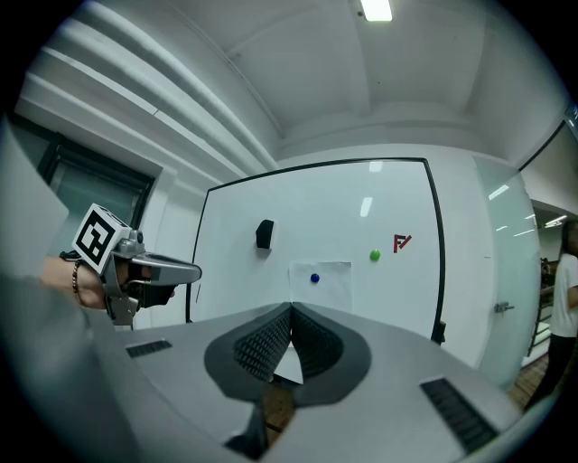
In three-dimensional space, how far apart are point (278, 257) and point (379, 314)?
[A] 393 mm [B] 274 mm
[A] 393 mm
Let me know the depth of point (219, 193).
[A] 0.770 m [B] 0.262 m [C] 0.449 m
[A] 0.770 m
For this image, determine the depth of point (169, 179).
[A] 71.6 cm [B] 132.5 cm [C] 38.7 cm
[A] 71.6 cm
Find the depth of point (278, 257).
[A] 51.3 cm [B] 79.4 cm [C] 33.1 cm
[A] 51.3 cm
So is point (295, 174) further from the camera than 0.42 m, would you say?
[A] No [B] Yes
[B] Yes
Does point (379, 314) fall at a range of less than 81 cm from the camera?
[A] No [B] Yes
[B] Yes
